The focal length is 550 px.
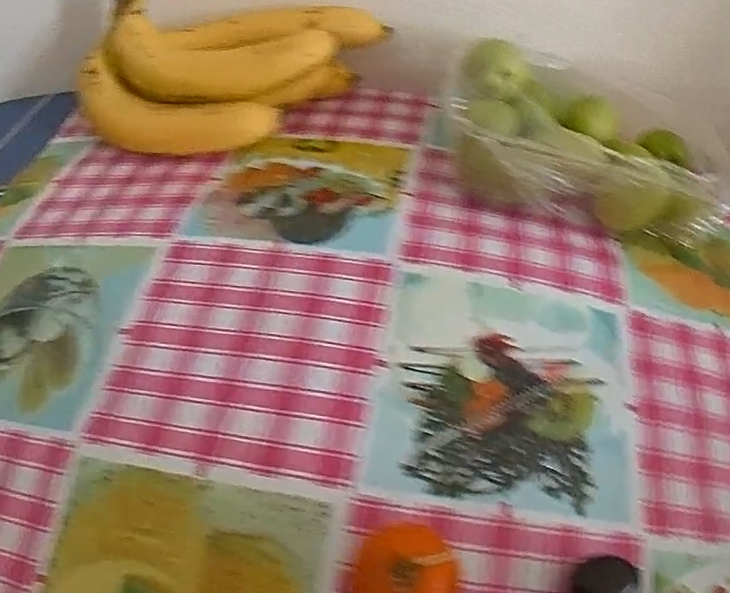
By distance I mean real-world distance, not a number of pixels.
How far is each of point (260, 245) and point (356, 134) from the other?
0.425ft

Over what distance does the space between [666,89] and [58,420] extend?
0.454 meters

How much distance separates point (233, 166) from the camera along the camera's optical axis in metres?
0.345

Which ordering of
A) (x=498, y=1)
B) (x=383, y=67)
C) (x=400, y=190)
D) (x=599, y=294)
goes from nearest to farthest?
1. (x=599, y=294)
2. (x=400, y=190)
3. (x=498, y=1)
4. (x=383, y=67)

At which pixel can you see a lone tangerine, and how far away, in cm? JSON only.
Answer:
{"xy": [405, 576], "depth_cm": 15.2}

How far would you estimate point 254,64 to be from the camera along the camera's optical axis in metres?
0.324

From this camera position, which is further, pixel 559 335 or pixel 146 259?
pixel 146 259

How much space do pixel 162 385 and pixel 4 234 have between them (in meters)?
0.186

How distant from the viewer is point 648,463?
0.212 meters

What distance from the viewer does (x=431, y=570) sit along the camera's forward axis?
15.4cm

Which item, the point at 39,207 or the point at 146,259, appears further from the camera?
the point at 39,207

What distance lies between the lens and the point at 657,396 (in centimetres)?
23.5

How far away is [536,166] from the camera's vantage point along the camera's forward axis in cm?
27.8

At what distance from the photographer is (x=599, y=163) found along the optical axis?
267mm

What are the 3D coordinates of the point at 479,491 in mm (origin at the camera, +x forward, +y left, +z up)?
(203, -45, -75)

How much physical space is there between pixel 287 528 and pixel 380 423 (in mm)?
58

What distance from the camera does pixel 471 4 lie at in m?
0.362

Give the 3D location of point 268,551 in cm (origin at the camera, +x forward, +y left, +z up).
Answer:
(18.5, 3.6, -9.2)
